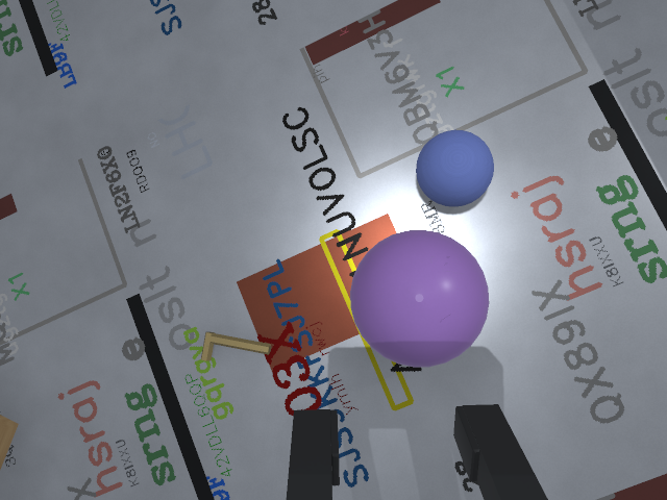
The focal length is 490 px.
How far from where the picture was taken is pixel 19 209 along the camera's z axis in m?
0.319

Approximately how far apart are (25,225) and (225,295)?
14.3 centimetres

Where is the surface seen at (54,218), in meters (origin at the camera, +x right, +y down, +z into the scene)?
(-0.178, -0.020, 0.314)

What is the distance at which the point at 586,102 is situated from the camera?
271 millimetres

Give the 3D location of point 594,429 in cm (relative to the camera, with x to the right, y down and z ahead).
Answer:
(13.6, 9.3, 25.6)

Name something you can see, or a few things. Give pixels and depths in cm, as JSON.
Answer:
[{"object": "hex key", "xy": [231, 343], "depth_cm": 28.4}, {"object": "ball", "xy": [419, 298], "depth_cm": 21.0}]

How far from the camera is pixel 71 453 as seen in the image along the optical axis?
29.8cm

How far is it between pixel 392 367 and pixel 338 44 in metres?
0.193

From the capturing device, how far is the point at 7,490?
0.992ft

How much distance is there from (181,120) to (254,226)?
0.273ft

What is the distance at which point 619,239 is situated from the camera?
0.262m

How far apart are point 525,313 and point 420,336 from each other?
0.085 m

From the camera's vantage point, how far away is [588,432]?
10.08 inches

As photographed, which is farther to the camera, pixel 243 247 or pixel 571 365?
pixel 243 247

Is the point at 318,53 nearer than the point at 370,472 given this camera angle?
No

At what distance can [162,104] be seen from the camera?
0.310 meters

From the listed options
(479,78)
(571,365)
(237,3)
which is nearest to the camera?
(571,365)

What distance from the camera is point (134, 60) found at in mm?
316
